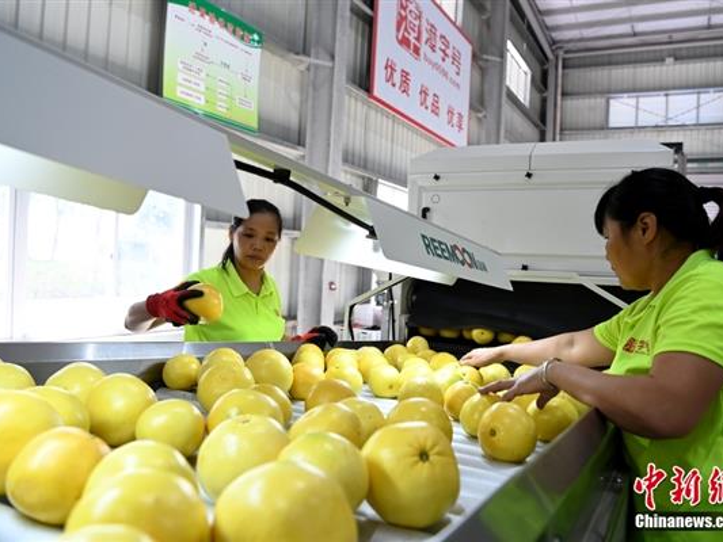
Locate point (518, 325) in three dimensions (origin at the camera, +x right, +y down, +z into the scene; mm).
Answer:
(806, 281, 3113)

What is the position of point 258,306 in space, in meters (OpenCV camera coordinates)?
(-0.45, 0.16, 2.67)

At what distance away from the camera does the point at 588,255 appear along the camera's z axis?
10.2ft

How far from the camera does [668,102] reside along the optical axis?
1294cm

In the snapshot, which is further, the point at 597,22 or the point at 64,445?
the point at 597,22

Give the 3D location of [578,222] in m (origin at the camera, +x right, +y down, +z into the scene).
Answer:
(1.11, -0.25, 3.11)

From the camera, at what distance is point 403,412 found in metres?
1.21

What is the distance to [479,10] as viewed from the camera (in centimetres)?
1035

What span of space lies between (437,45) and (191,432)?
7643 millimetres

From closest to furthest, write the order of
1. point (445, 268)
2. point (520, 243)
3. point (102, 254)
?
1. point (445, 268)
2. point (520, 243)
3. point (102, 254)

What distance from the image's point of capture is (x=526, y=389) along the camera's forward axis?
4.71 ft

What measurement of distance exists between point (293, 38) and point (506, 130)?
682 centimetres

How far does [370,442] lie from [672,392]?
0.67 metres

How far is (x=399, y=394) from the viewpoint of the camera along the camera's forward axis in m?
1.59

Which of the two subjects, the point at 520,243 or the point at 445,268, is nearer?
the point at 445,268

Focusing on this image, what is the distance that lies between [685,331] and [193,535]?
3.42 ft

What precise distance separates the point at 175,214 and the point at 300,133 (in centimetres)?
173

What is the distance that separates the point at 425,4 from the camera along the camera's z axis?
24.1 ft

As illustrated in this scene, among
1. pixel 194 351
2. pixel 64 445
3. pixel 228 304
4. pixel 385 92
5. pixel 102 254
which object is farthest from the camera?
pixel 385 92

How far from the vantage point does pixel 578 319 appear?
120 inches

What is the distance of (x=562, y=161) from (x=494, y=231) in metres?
0.50

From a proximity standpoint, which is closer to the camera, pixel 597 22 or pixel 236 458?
pixel 236 458

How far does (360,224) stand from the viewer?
1596 mm
